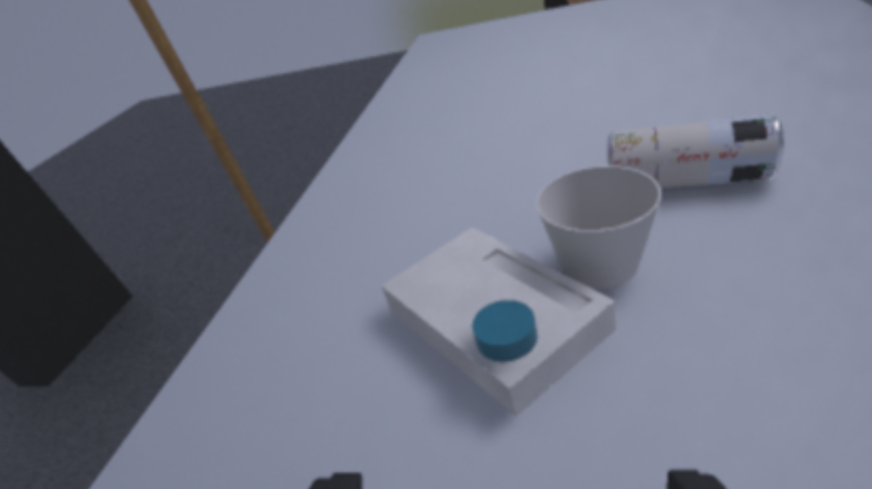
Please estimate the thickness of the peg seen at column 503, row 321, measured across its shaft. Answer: approximately 3.9 cm
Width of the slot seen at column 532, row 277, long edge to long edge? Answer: approximately 1.6 cm
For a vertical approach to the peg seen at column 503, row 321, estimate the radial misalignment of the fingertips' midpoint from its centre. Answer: approximately 16.9 cm
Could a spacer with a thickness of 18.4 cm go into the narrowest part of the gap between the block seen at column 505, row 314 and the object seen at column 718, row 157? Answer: no
